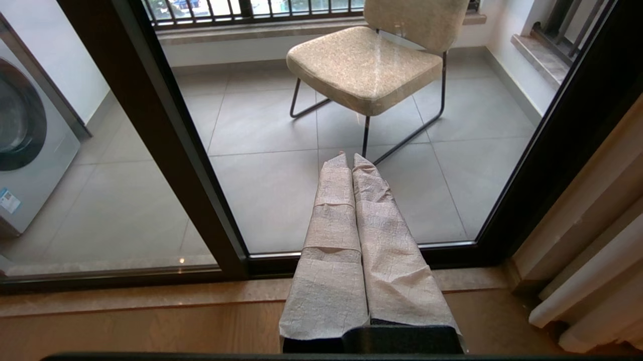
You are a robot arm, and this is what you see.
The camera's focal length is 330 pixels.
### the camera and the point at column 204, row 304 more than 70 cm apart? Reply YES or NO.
YES

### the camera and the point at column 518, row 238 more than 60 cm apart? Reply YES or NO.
YES

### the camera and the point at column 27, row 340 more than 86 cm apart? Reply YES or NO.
YES

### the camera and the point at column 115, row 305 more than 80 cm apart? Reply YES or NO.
YES

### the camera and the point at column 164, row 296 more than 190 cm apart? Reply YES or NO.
NO

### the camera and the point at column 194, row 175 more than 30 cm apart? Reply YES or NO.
YES

